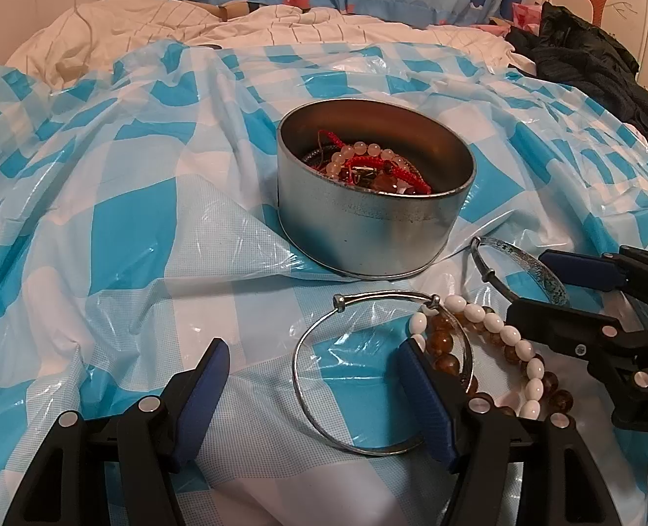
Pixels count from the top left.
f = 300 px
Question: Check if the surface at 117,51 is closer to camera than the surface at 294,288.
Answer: No.

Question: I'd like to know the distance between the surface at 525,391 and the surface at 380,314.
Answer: 76 millimeters.

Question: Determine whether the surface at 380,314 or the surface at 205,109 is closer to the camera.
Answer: The surface at 380,314.

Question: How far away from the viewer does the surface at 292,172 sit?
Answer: 121 millimeters.

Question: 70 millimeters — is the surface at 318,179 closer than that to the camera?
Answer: No.

